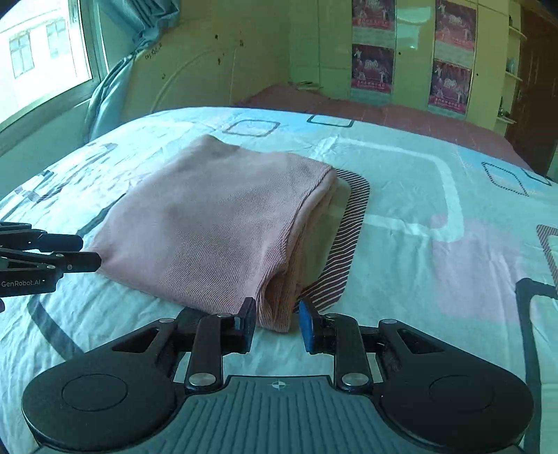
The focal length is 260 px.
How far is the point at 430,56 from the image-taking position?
157.2 centimetres

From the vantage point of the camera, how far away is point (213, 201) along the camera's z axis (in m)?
0.244

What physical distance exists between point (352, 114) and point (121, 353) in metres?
1.739

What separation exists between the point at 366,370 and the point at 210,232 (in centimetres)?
18.2

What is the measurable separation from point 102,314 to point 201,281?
4.10 inches

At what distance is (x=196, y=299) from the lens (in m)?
0.183

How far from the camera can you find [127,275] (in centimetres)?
20.4

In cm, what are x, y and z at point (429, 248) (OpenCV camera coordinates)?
(15.5, 0.6, 23.9)

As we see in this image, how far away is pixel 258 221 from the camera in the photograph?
218mm

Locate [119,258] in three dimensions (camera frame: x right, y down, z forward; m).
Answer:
(-0.150, 0.016, 0.210)

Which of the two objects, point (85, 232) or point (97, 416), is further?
point (85, 232)

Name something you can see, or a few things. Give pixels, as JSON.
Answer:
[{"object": "window", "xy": [42, 52]}]

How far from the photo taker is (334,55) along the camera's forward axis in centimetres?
193.5

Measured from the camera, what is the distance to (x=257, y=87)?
5.579 ft

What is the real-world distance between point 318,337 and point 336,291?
4.76 inches

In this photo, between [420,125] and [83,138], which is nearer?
[83,138]

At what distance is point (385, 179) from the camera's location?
1.113ft

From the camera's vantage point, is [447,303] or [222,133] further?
[222,133]
